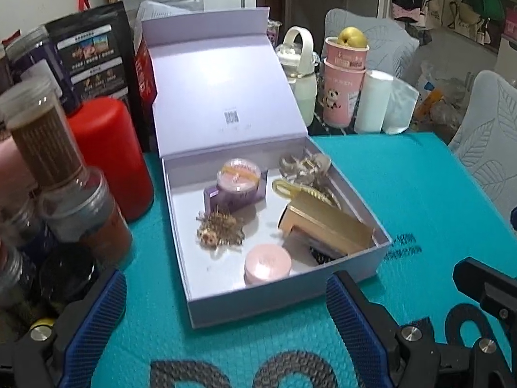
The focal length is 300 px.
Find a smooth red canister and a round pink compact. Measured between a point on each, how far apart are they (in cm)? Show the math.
Smooth red canister: at (103, 132), depth ≈ 31.3 cm
Round pink compact: at (268, 262), depth ≈ 31.2 cm
Offset across the image ≈ 23.1 cm
Depth offset = 31.3 - 31.2 = 0.1 cm
Distance = √(offset across the image² + depth offset²) = √(23.1² + 0.1²) = 23.1 cm
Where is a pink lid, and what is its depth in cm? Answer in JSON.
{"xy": [1, 165], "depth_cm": 25.5}
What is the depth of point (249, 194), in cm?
39.1
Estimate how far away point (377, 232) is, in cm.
30.5
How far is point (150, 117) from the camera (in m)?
0.446
